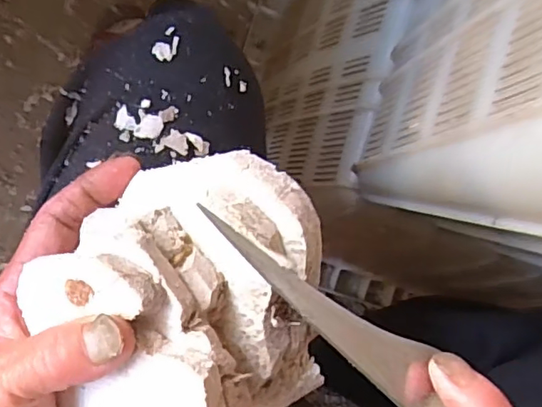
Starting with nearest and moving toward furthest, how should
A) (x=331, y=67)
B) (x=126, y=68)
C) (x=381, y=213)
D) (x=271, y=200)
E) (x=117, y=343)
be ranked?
(x=117, y=343), (x=271, y=200), (x=126, y=68), (x=381, y=213), (x=331, y=67)

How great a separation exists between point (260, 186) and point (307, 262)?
0.111ft

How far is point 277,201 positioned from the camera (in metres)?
0.21

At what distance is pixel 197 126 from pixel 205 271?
8.3cm

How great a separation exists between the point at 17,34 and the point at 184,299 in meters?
0.56

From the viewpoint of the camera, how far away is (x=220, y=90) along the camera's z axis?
27.0 centimetres

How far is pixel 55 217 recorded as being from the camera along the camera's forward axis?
228 millimetres

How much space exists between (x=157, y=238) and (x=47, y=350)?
0.06 meters

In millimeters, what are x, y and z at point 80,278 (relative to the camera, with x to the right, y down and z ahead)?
(-67, 26, 188)

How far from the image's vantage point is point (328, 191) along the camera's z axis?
481 millimetres

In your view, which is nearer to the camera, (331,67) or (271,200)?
(271,200)

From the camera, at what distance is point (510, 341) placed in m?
0.47

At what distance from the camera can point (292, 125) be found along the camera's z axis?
0.56 m

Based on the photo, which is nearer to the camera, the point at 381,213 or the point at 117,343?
the point at 117,343

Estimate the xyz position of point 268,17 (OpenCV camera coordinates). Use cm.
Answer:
(-0.8, -22.7, 72.3)

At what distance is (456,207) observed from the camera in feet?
1.07

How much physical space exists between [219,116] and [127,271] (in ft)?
0.35

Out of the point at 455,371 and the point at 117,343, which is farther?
the point at 455,371

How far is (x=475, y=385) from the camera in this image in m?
0.21

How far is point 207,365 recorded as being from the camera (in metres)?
0.19

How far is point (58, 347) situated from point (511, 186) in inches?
8.13

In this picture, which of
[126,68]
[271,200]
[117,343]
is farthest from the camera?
[126,68]

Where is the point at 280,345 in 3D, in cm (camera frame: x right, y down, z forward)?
(0.3, 5.6, 22.1)
